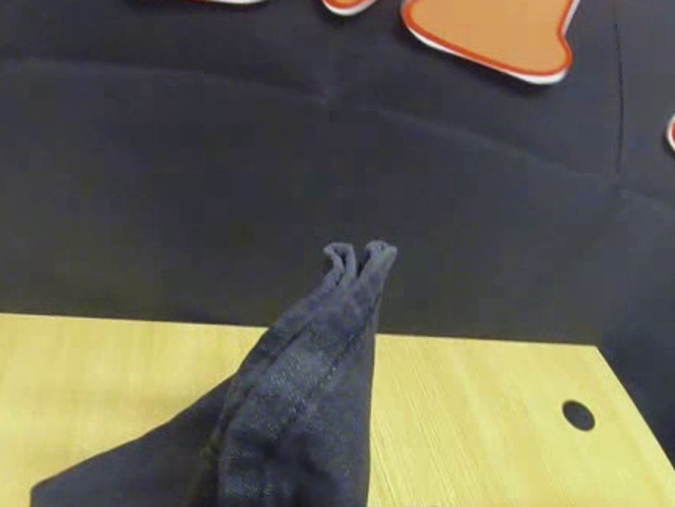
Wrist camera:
The surface at 275,448 vs the surface at 371,236: is the first one farther from the camera?
No.
For my depth test, please say which of the surface at 523,248 and the surface at 508,17 is the farther object.
The surface at 523,248.
Range to the surface at 80,345?
51.3 cm.
How far is the surface at 523,248 away from the surface at 371,236?
16.7 cm.
I need to know if the surface at 276,134 is closer than 18 cm to the camera.
No.
Distance of the surface at 60,91 from the lens?
37.1 cm.
